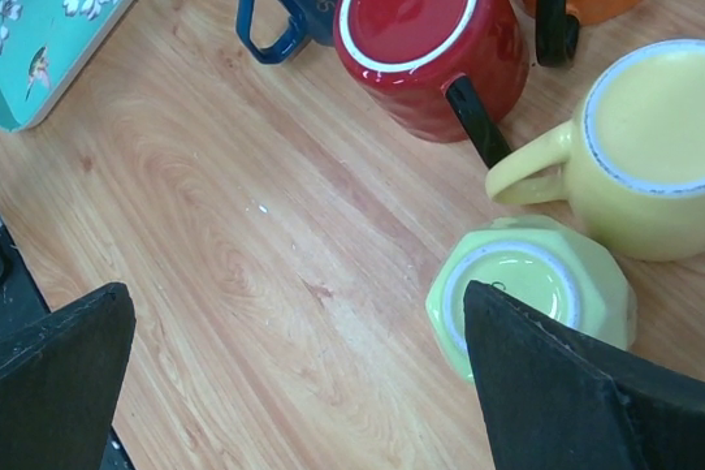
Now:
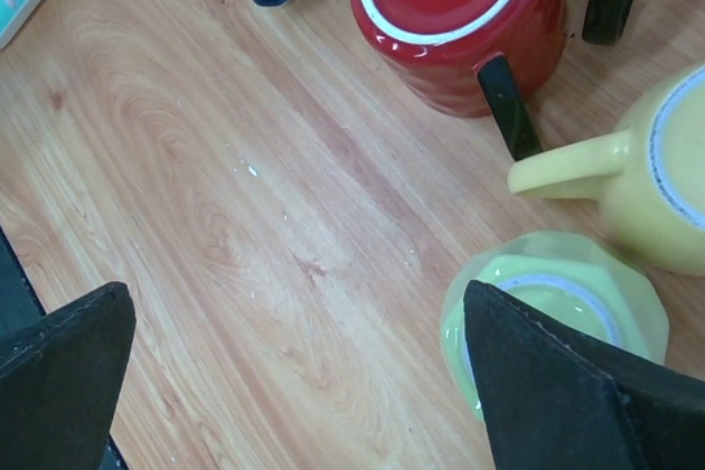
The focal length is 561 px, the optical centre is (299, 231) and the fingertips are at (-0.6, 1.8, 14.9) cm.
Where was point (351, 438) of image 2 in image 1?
[366, 450]
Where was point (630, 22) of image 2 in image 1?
[580, 49]
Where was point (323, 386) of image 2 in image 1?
[336, 401]
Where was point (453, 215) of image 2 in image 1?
[444, 229]
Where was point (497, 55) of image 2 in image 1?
[460, 76]
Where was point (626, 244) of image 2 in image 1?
[596, 233]
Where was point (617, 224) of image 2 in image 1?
[584, 215]
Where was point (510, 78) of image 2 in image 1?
[476, 97]
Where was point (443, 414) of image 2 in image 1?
[451, 418]
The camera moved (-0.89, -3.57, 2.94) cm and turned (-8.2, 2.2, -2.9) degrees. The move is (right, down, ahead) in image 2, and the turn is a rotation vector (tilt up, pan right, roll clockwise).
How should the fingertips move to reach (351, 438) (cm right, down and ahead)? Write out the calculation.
Match in image 1: (366, 450)
Lens distortion: small
Corrected for the turn = (366, 450) rotated by (8.2, -2.2, 2.9) degrees = (333, 364)
Disparity in y = 364 − 438 = -74 px
Pixels from centre = 364 − 231 = 133 px
Depth = (focal length × move down − pixels from centre × move ahead) ÷ disparity = (561 × (-3.57) − 133 × 2.94) ÷ (-74) = (-2002.77 − 391.02) ÷ (-74) = -2393.79 ÷ (-74) = 32.3 cm
Right of the camera = (x − centre x) × depth ÷ focal length = (351 − 299) × 32.3 ÷ 561 = 3.0 cm
Down from the camera = (y − centre y) × depth ÷ focal length = (438 − 231) × 32.3 ÷ 561 = 11.9 cm
From the fingertips = (right, down, depth) − fingertips = (3.0, 11.9, 32.3) − (-0.6, 1.8, 14.9) = (3.6, 10.1, 17.4) cm
Would the fingertips close on that exact spot? no
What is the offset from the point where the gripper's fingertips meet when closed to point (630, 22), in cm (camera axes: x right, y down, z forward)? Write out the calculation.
Match in image 1: (580, 49)
Lens distortion: small
Corrected for the turn = (580, 49) rotated by (8.2, -2.2, 2.9) degrees = (580, -25)
Disparity in x = 580 − 630 = -50 px
Pixels from centre = 580 − 299 = 281 px
Depth = (focal length × move right − pixels from centre × move ahead) ÷ disparity = (561 × (-0.89) − 281 × 2.94) ÷ (-50) = (-499.29 − 826.14) ÷ (-50) = -1325.43 ÷ (-50) = 26.5 cm
Right of the camera ≈ 15.9 cm
Down from the camera ≈ -9.9 cm
From the fingertips = (right, down, depth) − fingertips = (15.9, -9.9, 26.5) − (-0.6, 1.8, 14.9) = (16.5, -11.7, 11.6) cm
Would the fingertips close on that exact spot? no
